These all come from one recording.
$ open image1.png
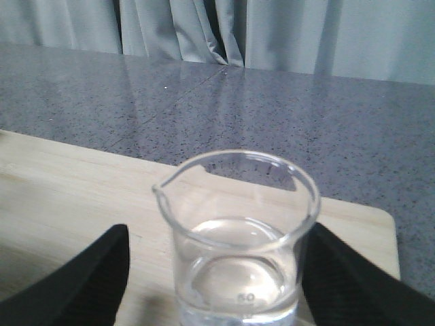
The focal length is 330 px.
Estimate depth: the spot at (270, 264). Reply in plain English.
From the lens, the spot at (270, 264) is about 5.7 inches away.
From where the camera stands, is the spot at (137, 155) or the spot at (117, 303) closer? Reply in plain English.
Of the spot at (117, 303) and the spot at (137, 155), the one nearer the lens is the spot at (117, 303).
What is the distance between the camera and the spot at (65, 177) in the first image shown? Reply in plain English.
The distance from the camera to the spot at (65, 177) in the first image shown is 8.5 inches.
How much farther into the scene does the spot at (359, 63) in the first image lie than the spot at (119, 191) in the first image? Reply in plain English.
Seen from the camera, the spot at (359, 63) in the first image lies further off than the spot at (119, 191) in the first image by about 10.9 inches.
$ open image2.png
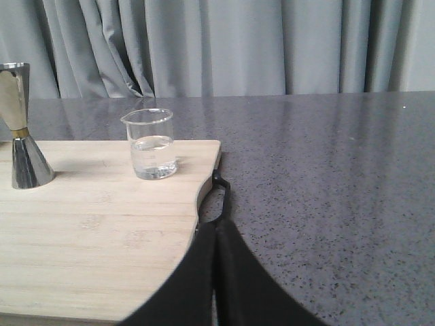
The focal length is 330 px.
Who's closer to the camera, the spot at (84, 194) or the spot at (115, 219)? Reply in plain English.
Checking the spot at (84, 194) against the spot at (115, 219), the one with less depth is the spot at (115, 219).
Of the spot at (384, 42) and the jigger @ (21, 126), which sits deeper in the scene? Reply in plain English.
Ranking the spot at (384, 42) and the jigger @ (21, 126) by depth, the farther comes out as the spot at (384, 42).
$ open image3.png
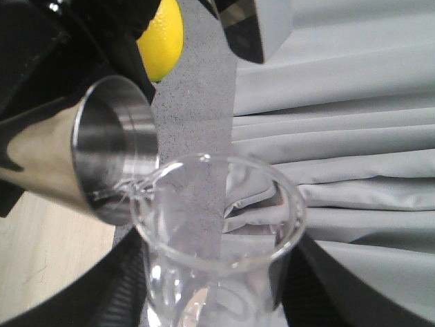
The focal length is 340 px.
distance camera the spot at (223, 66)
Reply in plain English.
The camera sees the spot at (223, 66) at a depth of 24.8 inches.
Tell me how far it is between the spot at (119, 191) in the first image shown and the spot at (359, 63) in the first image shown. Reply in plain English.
Measured point to point, the spot at (119, 191) in the first image shown and the spot at (359, 63) in the first image shown are 16.1 inches apart.
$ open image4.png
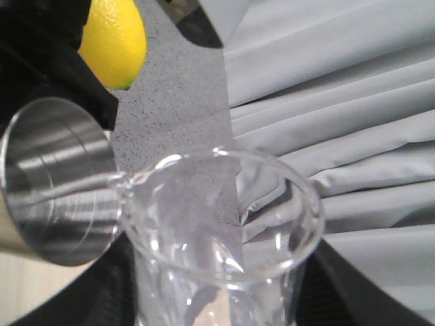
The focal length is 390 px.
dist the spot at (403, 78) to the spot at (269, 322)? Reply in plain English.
The direct distance between the spot at (403, 78) and the spot at (269, 322) works out to 21.2 inches.
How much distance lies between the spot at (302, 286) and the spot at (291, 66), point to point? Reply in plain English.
Measured in 3D, the distance from the spot at (302, 286) to the spot at (291, 66) is 22.6 inches.
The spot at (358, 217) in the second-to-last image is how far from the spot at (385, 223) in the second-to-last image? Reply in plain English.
From the spot at (385, 223) in the second-to-last image to the spot at (358, 217) in the second-to-last image it is 1.5 inches.
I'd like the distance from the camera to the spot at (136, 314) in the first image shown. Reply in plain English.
The distance between the lens and the spot at (136, 314) in the first image shown is 5.1 inches.
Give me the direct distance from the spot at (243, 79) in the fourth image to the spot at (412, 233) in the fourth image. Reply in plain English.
distance from the spot at (243, 79) in the fourth image to the spot at (412, 233) in the fourth image is roughly 14.0 inches
